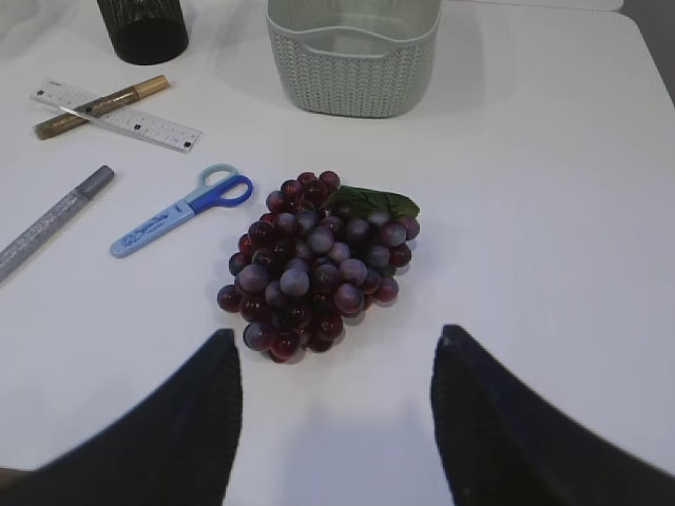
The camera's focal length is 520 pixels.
- How far forward along the gripper's pointing direction does the grape seen at (x=316, y=264) sit relative to the gripper's fingertips?
[a] 201 mm [b] 128 mm [c] 500 mm [d] 317 mm
- a
- How far to the left or right of where the gripper is pointing is the grape seen at (x=316, y=264) in mm?
- left by 8 mm
